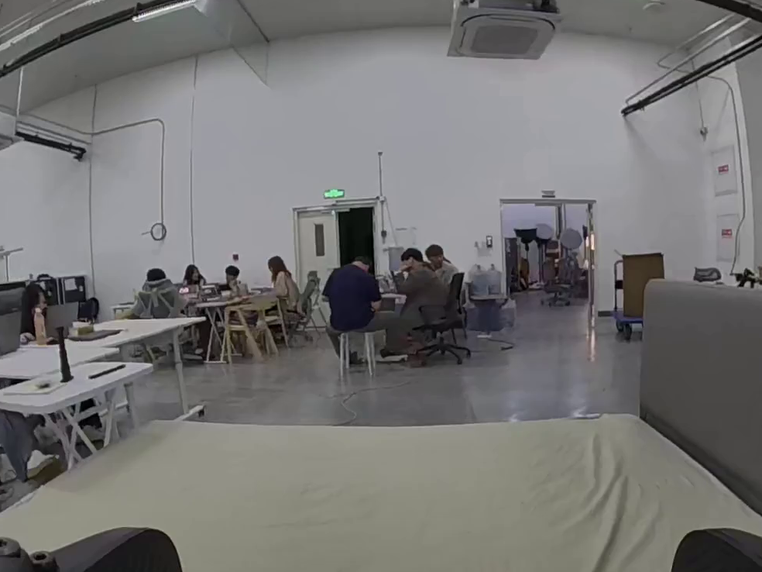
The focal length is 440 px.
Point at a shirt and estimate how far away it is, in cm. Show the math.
Pixel: (349, 292)
Endpoints: (344, 265), (360, 329)
Span in pixels = sqrt((360 - 344)^2 + (329 - 265)^2) = 66 px
Real span: about 62.5 cm
Distance from the camera = focal length * real span / span in pixels = 440 * 62.5 / 66 = 416.7 cm
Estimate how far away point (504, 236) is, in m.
7.28
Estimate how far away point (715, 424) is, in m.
1.02
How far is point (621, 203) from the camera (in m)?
7.17
